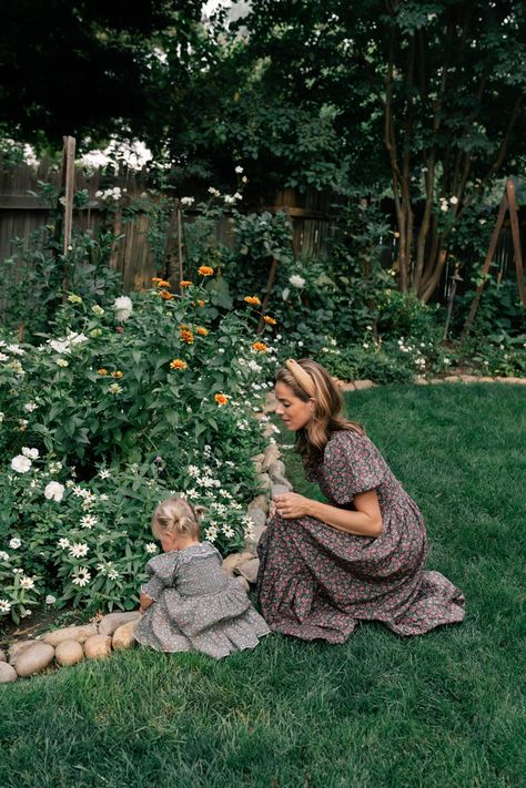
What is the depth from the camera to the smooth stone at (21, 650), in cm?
260.6
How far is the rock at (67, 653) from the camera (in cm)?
257.6
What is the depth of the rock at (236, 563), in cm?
327.9
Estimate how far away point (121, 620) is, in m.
2.754
